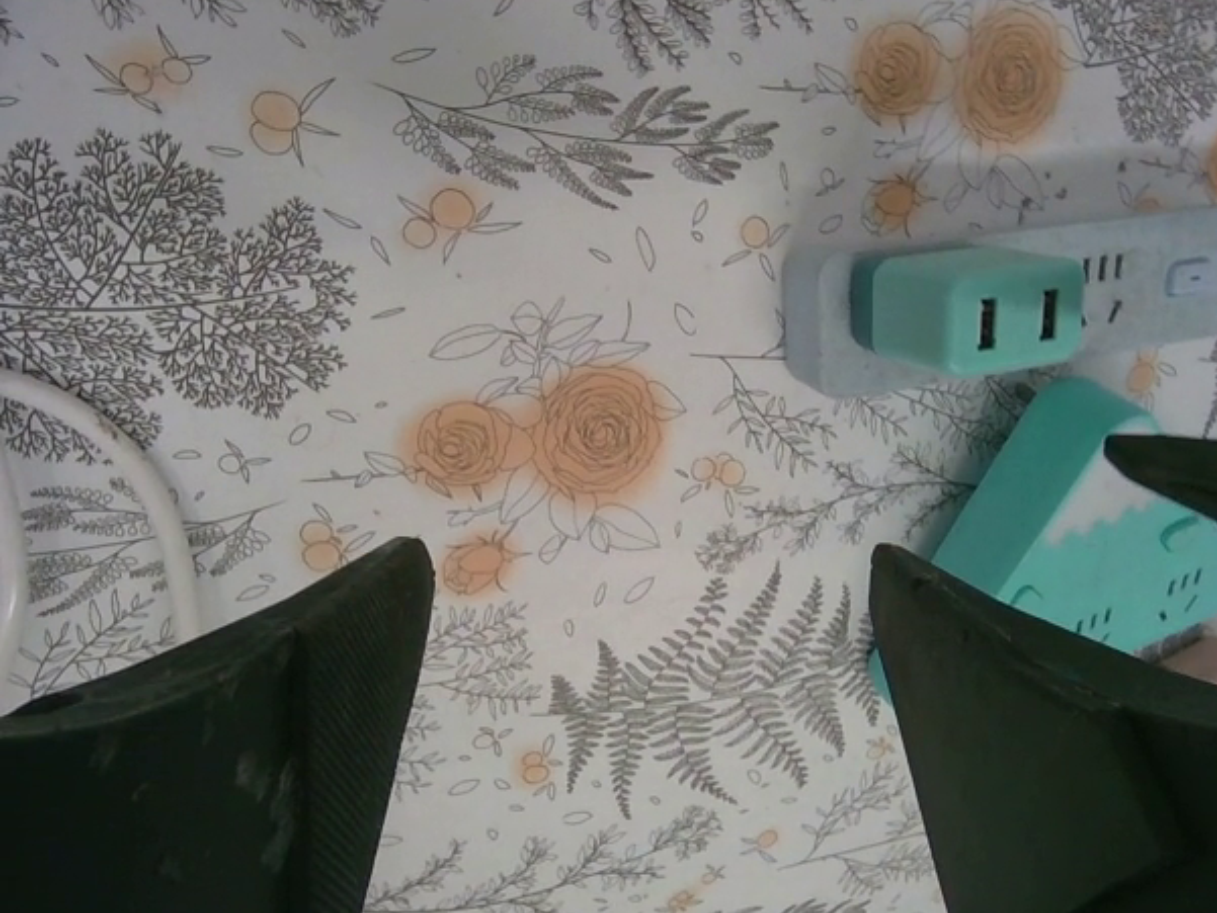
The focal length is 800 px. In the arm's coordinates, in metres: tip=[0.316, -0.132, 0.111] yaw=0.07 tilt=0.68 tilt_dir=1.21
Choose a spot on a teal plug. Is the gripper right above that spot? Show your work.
Teal plug: pixel (968, 308)
Spot straight below the gripper: (546, 438)
Gap right in the picture ≈ 0.089 m
Gap up in the picture ≈ 0.042 m
Picture right, in the arm's axes = (cos(yaw), sin(yaw)) = (cos(0.07), sin(0.07)) = (0.998, 0.070)
Picture up, in the arm's axes = (-sin(yaw), cos(yaw)) = (-0.070, 0.998)
Move = gap right × picture right + gap up × picture up = 0.089 × (0.998, 0.070) + 0.042 × (-0.070, 0.998) = (0.086, 0.048) m
New position = tip + move = (0.316, -0.132) + (0.086, 0.048) = (0.402, -0.084) m
Distance to move = √(0.086² + 0.048²) = 0.098 m
Lined up (within 0.02 m)? 0.098 ≥ 0.02, so no
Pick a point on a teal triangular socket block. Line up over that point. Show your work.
Teal triangular socket block: pixel (1076, 519)
Spot straight below the gripper: (546, 438)
Gap right in the picture ≈ 0.163 m
Gap up in the picture ≈ -0.029 m
Picture right, in the arm's axes = (cos(yaw), sin(yaw)) = (cos(0.07), sin(0.07)) = (0.998, 0.070)
Picture up, in the arm's axes = (-sin(yaw), cos(yaw)) = (-0.070, 0.998)
Move = gap right × picture right + gap up × picture up = 0.163 × (0.998, 0.070) + (-0.029) × (-0.070, 0.998) = (0.165, -0.018) m
New position = tip + move = (0.316, -0.132) + (0.165, -0.018) = (0.481, -0.150) m
Distance to move = √(0.165² + (-0.018)²) = 0.166 m
Lined up already (within 0.02 m)? 0.166 ≥ 0.02, so no
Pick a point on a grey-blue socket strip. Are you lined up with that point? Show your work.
Grey-blue socket strip: pixel (1165, 272)
Spot straight below the gripper: (546, 438)
Gap right in the picture ≈ 0.201 m
Gap up in the picture ≈ 0.047 m
Picture right, in the arm's axes = (cos(yaw), sin(yaw)) = (cos(0.07), sin(0.07)) = (0.998, 0.070)
Picture up, in the arm's axes = (-sin(yaw), cos(yaw)) = (-0.070, 0.998)
Move = gap right × picture right + gap up × picture up = 0.201 × (0.998, 0.070) + 0.047 × (-0.070, 0.998) = (0.197, 0.061) m
New position = tip + move = (0.316, -0.132) + (0.197, 0.061) = (0.513, -0.071) m
Distance to move = √(0.197² + 0.061²) = 0.206 m
Lined up (within 0.02 m)? 0.206 ≥ 0.02, so no
